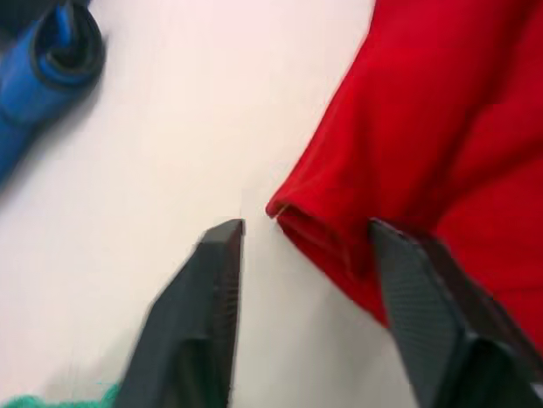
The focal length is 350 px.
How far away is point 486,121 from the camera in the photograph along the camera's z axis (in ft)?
0.307

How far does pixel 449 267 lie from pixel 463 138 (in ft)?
0.154

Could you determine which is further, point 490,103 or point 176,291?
point 490,103

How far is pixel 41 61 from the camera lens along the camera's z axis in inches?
9.88

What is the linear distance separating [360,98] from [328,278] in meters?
0.058

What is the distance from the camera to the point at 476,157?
0.092 metres

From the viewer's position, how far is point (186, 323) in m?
0.060

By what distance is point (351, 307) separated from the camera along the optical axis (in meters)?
0.107

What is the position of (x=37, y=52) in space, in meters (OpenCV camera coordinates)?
(-0.175, -0.112, 0.251)

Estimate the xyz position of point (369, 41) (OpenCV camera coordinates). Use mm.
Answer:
(35, -58, 122)

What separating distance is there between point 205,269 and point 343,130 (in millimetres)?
59

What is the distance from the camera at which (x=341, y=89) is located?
0.115 meters

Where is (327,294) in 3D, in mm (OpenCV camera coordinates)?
(18, 30, 113)

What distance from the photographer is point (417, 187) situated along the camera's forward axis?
0.095 meters

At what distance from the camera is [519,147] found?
0.289 feet

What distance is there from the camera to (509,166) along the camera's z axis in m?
0.089

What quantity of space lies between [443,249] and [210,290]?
0.047m

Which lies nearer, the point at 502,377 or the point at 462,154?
the point at 502,377

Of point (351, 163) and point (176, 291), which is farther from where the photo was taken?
point (351, 163)

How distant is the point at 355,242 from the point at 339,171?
20 millimetres
